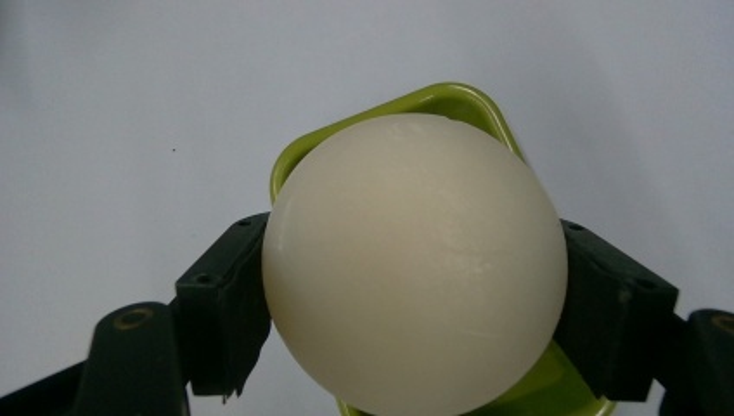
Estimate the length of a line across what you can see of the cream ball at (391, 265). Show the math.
Actual size ≈ 6.2 cm
Edge pixels: (263, 265), (565, 265)
Size in pixels = 565 - 263 = 302 px
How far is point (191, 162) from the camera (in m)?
0.190
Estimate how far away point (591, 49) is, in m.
0.179
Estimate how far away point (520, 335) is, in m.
0.071
